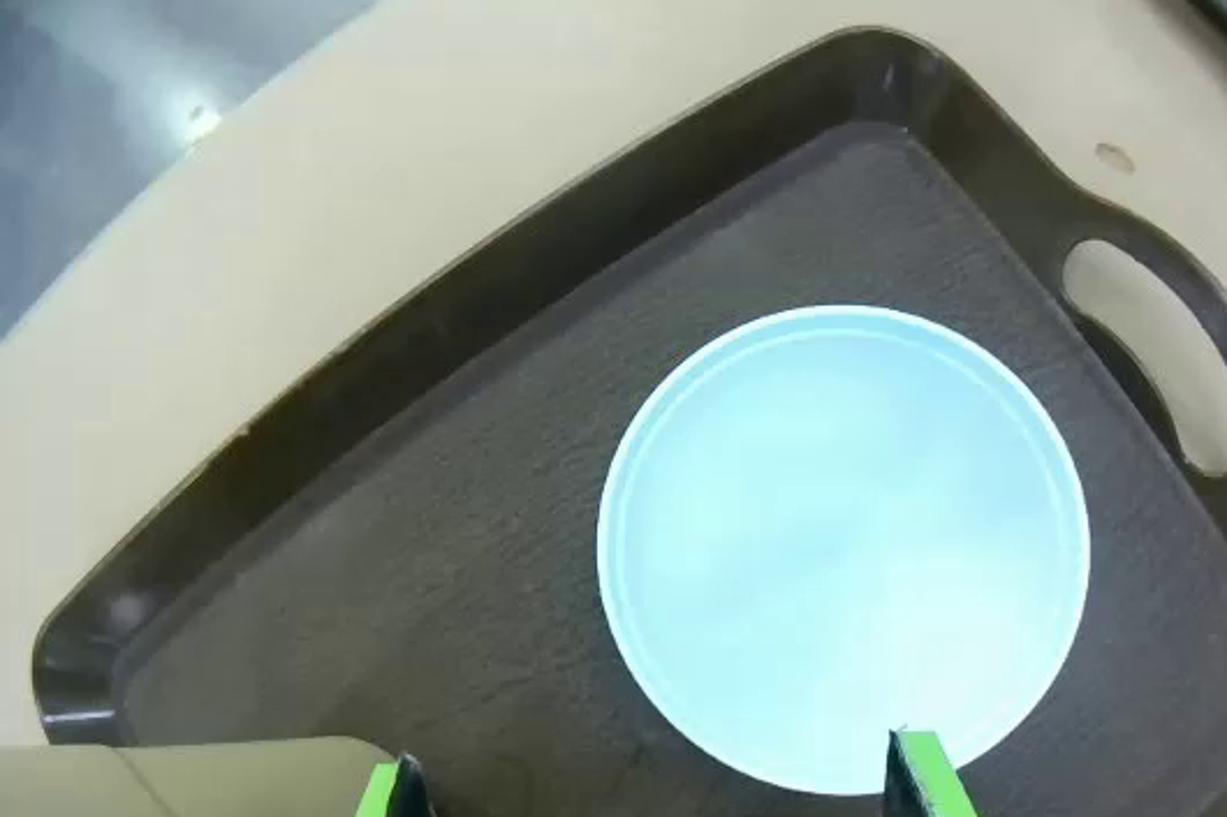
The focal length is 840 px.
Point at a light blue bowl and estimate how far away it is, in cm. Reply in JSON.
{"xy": [846, 540], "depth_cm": 18.9}
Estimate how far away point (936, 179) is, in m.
0.26
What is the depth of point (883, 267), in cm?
25.3
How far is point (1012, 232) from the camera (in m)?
0.25
